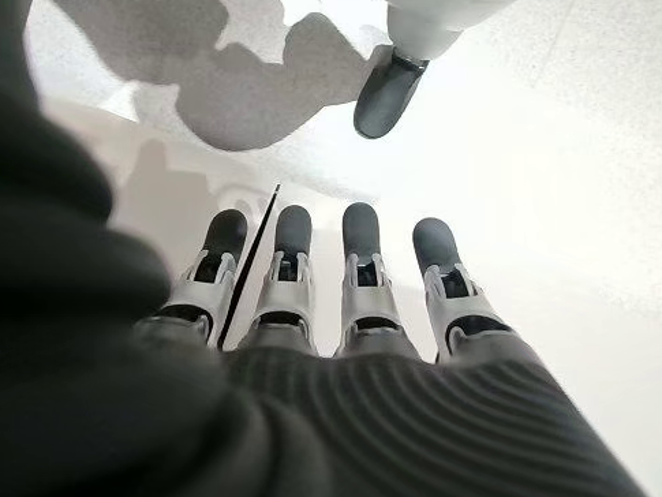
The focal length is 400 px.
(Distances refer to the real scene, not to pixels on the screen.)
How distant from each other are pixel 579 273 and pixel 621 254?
68 mm

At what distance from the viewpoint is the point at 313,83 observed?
539 millimetres

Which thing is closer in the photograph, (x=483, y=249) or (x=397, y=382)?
(x=397, y=382)

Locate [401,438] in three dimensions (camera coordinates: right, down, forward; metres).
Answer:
(0.010, 0.026, 0.058)

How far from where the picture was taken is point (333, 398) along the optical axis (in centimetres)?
6.3

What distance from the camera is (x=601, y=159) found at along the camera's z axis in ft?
1.966

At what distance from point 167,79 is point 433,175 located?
0.393 metres

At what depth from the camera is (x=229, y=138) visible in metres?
0.546

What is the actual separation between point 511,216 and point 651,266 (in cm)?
23.1

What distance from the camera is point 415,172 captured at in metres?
0.579

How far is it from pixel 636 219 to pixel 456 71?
1.135ft

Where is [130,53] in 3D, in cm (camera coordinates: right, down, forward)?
(-27.0, -26.3, 51.0)

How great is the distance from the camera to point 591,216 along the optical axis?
2.021 feet

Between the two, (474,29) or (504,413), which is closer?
(504,413)

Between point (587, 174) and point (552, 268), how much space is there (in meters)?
0.144

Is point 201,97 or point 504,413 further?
point 201,97

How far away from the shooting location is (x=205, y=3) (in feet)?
1.655

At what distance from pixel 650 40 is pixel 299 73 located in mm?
489

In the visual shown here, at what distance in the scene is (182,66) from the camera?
520mm

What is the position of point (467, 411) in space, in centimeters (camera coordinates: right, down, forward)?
(2.0, 2.4, 6.3)

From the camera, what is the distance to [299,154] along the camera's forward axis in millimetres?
559
